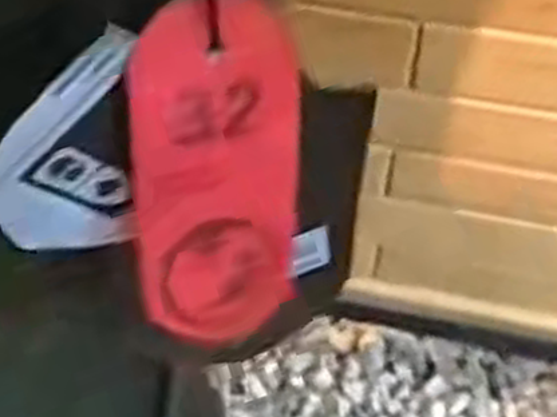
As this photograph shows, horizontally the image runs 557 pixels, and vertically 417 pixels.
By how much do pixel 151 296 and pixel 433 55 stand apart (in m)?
0.57

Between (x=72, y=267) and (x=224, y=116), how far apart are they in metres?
0.28

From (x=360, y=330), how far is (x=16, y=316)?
723 millimetres

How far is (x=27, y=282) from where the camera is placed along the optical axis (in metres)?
0.45

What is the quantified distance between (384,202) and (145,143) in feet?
2.30

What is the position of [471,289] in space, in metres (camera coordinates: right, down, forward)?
(0.172, 0.072, 0.953)

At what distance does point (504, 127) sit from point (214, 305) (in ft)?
2.00

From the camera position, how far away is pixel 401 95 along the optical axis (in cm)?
77.2

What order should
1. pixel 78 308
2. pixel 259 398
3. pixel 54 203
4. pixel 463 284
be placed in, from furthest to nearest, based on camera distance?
pixel 259 398
pixel 463 284
pixel 78 308
pixel 54 203

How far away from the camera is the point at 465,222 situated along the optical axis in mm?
878

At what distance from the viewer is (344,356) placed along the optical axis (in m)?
1.13

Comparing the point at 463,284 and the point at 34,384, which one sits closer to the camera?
the point at 34,384

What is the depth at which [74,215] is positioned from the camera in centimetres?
20.7

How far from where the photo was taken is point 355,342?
114.2 centimetres

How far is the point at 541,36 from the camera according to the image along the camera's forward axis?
0.71 meters

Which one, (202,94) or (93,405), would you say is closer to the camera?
(202,94)

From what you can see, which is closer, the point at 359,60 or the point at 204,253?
the point at 204,253

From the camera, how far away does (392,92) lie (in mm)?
774

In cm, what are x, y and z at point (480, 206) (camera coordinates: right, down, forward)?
(16.2, -0.2, 85.8)

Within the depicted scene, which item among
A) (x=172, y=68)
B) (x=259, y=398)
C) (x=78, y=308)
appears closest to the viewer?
(x=172, y=68)

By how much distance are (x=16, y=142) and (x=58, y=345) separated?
0.30m

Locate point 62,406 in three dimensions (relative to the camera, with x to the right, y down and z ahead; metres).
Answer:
(-0.103, 0.095, 0.490)

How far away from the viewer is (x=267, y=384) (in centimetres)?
109.6
